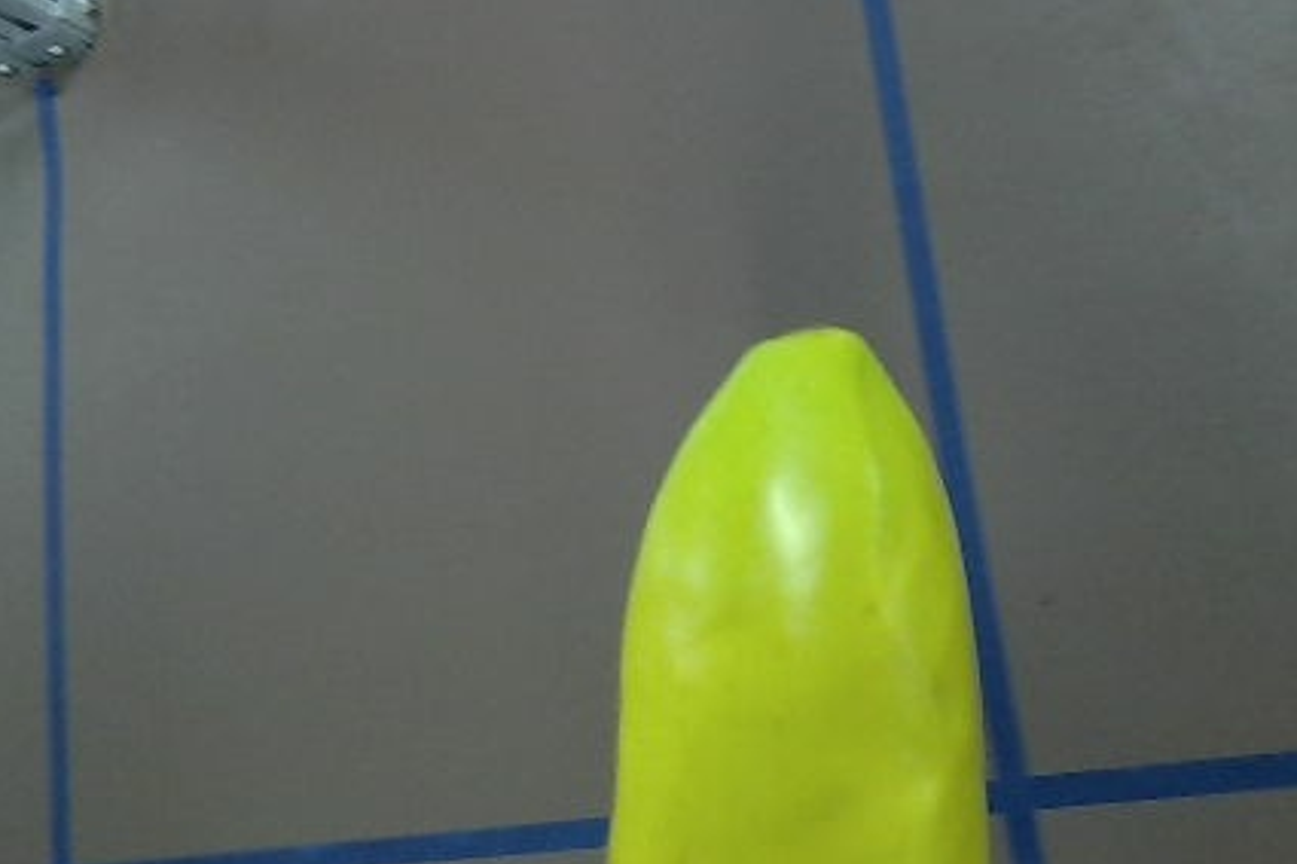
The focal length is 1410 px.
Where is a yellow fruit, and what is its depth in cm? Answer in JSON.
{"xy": [801, 789], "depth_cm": 12.9}
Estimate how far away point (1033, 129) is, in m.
0.48
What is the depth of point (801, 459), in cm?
14.2
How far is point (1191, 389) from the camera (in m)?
0.45
